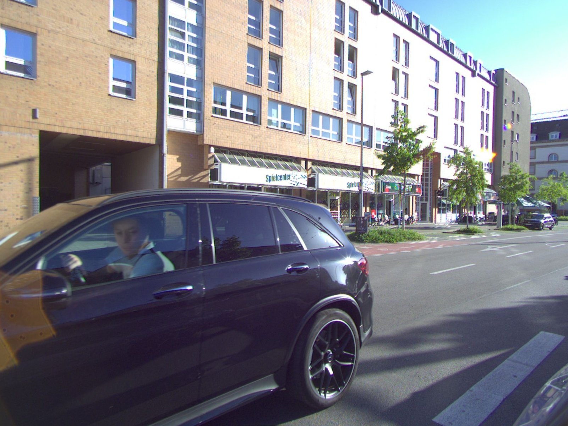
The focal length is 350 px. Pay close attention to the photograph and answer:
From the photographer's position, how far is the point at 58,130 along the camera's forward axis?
14199mm

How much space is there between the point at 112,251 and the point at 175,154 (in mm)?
15978

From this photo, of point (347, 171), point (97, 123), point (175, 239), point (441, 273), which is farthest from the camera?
point (347, 171)

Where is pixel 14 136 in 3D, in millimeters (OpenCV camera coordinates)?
(-10380, -2835, 13219)

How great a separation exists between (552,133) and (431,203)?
53748 millimetres

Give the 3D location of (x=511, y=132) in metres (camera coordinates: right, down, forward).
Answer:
(31.16, -10.63, 49.29)

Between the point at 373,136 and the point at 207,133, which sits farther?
the point at 373,136

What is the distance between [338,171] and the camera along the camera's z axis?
26801 millimetres

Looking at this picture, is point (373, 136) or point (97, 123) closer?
point (97, 123)

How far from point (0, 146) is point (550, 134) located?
293 feet

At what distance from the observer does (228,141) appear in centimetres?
1968

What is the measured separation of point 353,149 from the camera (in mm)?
27247

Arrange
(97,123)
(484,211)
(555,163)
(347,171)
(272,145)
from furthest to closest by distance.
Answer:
1. (555,163)
2. (484,211)
3. (347,171)
4. (272,145)
5. (97,123)

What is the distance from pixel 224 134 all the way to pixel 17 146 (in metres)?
9.49

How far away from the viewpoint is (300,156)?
23829 mm

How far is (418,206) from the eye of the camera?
3691cm

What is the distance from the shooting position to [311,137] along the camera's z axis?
2413 centimetres

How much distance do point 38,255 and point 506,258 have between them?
41.2ft

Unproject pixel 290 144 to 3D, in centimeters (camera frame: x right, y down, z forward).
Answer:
(43, -429, 2287)

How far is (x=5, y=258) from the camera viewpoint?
2619 mm

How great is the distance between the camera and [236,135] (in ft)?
65.7

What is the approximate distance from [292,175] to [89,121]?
1172 cm

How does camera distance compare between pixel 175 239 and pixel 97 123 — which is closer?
pixel 175 239
